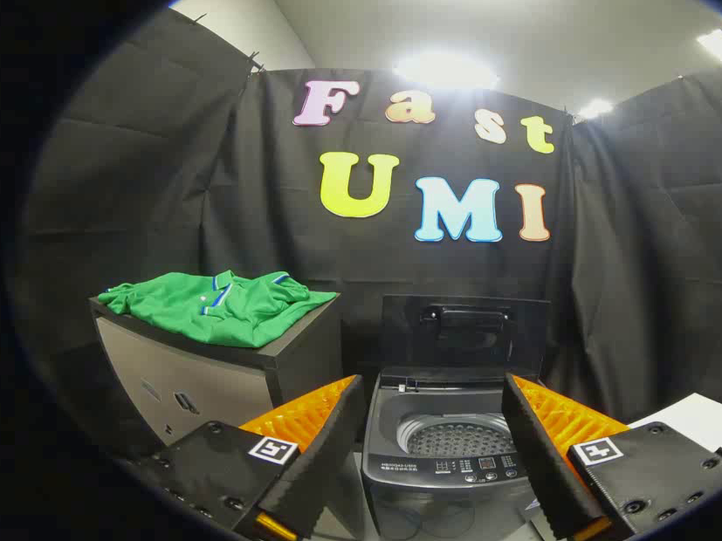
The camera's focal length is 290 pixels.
Along the viewing direction, how far away is pixel x=666, y=187 (inches)? Say it as you would aloud.
Twenty-three inches
What is the Euclidean distance between pixel x=571, y=94 and pixel x=295, y=338 (inches)? Say it as you would aloud.
One hundred three inches
Based on this photo, what's the distance between pixel x=666, y=187 and pixel x=510, y=99 (inches)? Say it as you would aloud.
Thirty-nine inches
What is the depth value of pixel x=510, y=99 (inches)? Say it as you would aloud.
Forty-five inches
